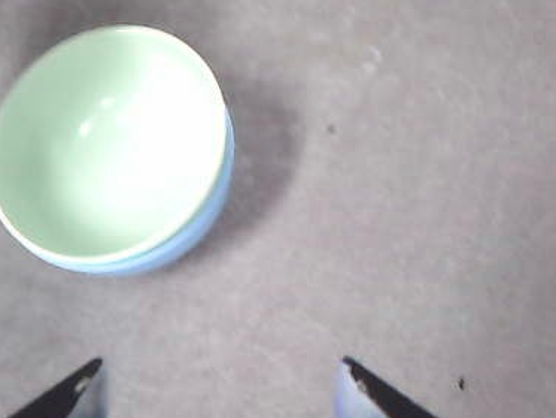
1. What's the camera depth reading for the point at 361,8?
44.5 cm
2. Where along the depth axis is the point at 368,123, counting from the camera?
40.9 cm
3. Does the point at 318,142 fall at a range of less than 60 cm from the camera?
yes
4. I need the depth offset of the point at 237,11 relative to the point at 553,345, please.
11.7 cm
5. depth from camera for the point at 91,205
40.0 cm
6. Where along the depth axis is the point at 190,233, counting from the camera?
34.8 cm
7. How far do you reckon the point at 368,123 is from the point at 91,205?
17.4 cm
